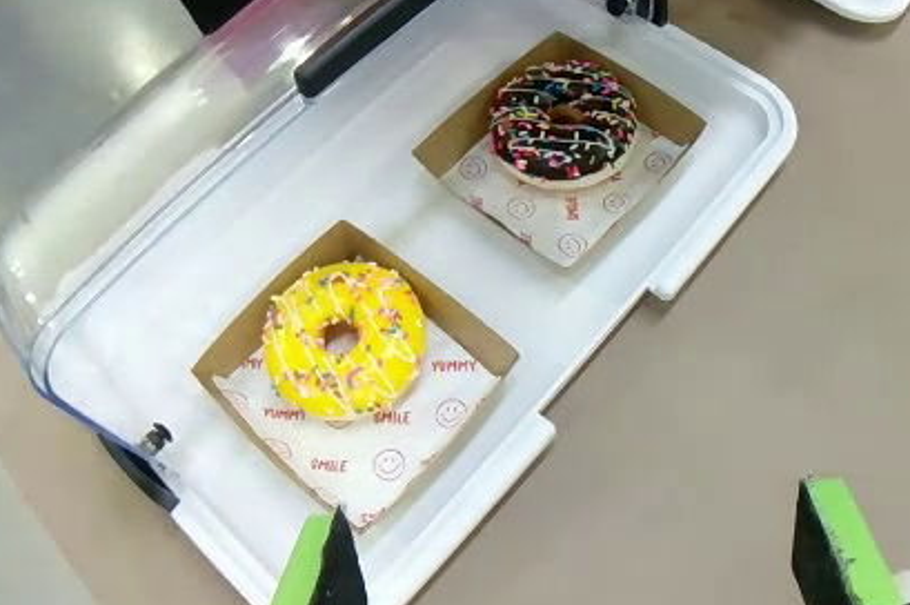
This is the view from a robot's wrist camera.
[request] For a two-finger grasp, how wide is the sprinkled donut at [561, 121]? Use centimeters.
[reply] 9.0 centimeters
